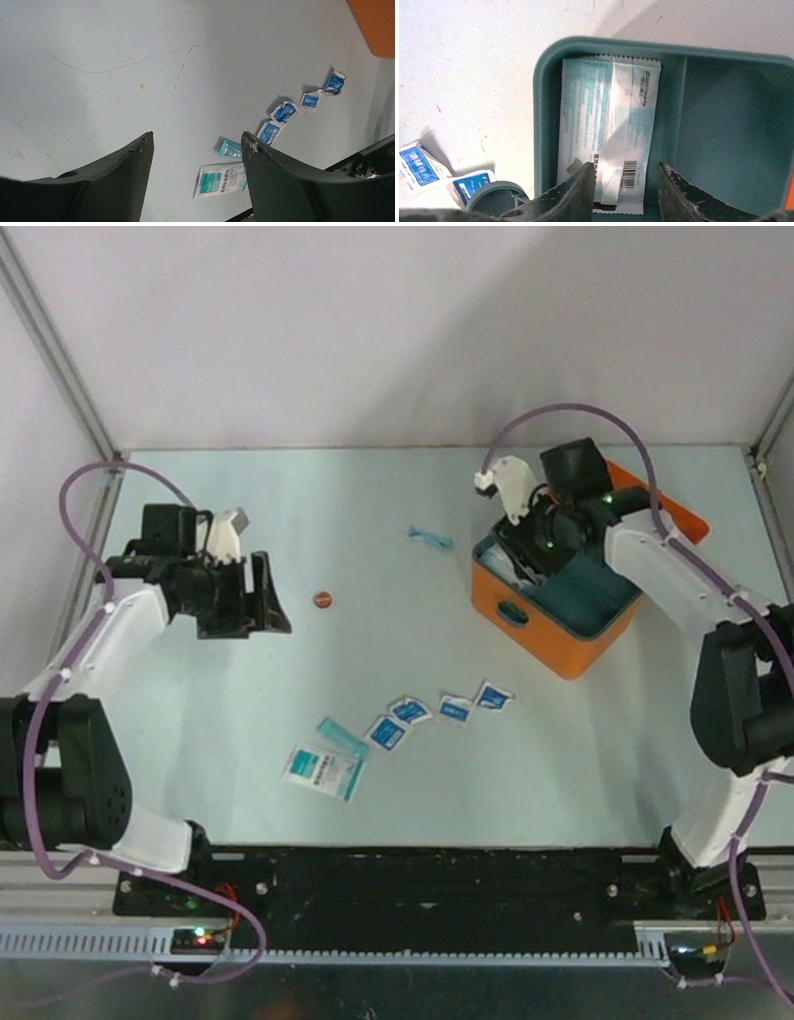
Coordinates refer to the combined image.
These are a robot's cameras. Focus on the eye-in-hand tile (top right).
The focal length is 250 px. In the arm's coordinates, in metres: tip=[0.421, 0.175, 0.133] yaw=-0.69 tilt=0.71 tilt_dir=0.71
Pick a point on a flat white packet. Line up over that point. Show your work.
Flat white packet: pixel (608, 114)
Going straight down, the gripper lands at: (625, 165)
Error right in the picture ≈ -0.009 m
Error up in the picture ≈ 0.031 m
Picture right, in the arm's axes = (cos(yaw), sin(yaw)) = (cos(-0.69), sin(-0.69)) = (0.771, -0.637)
Picture up, in the arm's axes = (-sin(yaw), cos(yaw)) = (0.637, 0.771)
Move = error right × picture right + error up × picture up = -0.009 × (0.771, -0.637) + 0.031 × (0.637, 0.771) = (0.013, 0.030) m
Target = tip + move = (0.421, 0.175) + (0.013, 0.030) = (0.434, 0.205) m
Length of the move = √(0.013² + 0.030²) = 0.033 m
Already lined up (within 0.02 m)? 0.033 ≥ 0.02, so no
